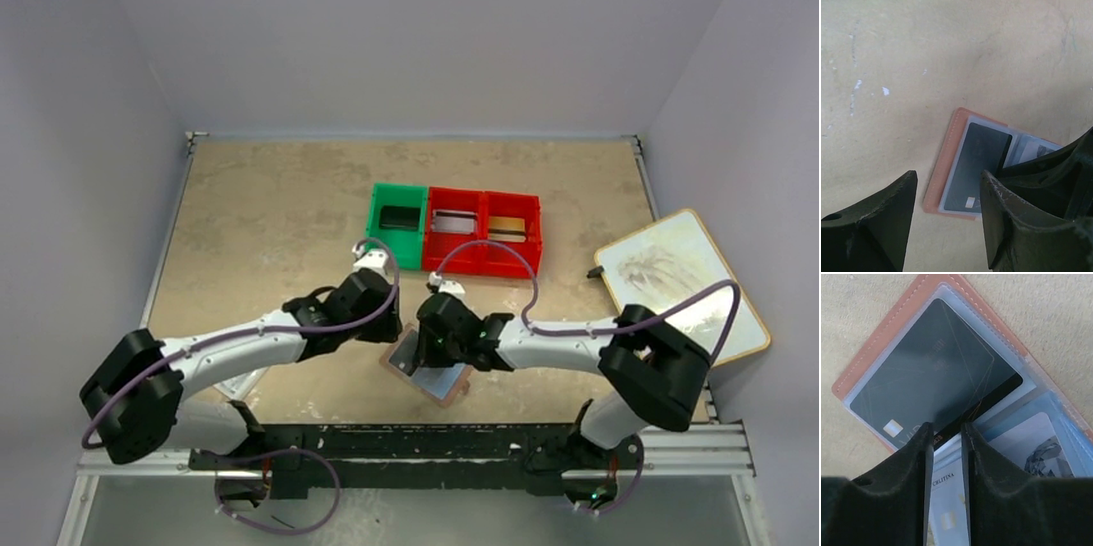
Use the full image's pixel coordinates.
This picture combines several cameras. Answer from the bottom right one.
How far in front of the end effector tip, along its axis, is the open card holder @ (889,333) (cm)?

3.7 centimeters

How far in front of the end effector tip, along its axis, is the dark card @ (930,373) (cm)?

1.8 centimeters

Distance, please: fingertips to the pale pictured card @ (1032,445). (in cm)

4.5 centimeters

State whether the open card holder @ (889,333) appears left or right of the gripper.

Left

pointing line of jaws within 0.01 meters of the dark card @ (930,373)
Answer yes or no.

No

